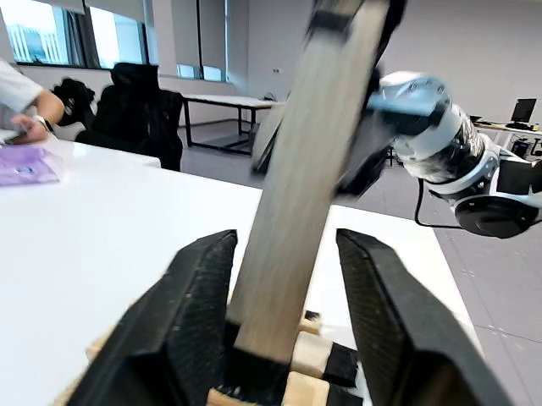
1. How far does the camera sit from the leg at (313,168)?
0.100 m.
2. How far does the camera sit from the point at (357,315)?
0.076 m.
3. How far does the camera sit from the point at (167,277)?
0.065 m.
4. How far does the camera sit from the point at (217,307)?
0.076 m.
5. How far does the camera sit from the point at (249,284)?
0.100 m.
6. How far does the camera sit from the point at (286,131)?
0.102 m.
